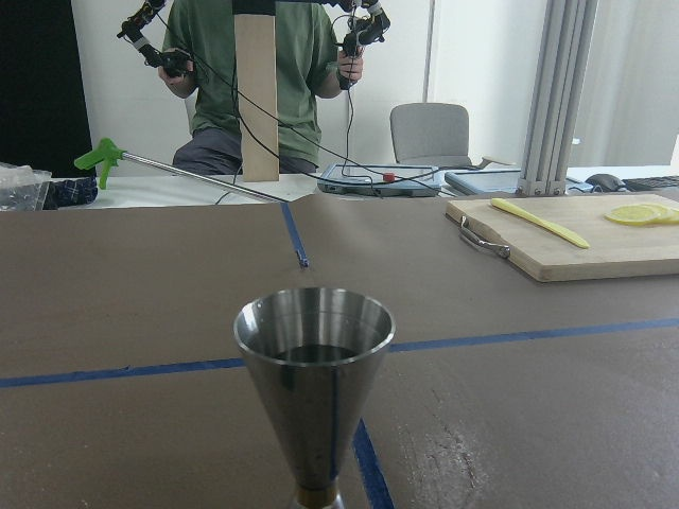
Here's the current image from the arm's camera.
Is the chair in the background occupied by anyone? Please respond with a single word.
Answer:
No
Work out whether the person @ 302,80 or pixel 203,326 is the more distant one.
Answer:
person @ 302,80
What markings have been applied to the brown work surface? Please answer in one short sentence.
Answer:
The brown surface is marked with strips of blue tape.
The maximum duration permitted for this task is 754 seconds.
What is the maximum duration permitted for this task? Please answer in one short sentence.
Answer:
The maximum permitted duration is 754 seconds.
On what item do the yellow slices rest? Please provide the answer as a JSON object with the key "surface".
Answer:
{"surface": "wooden cutting board"}
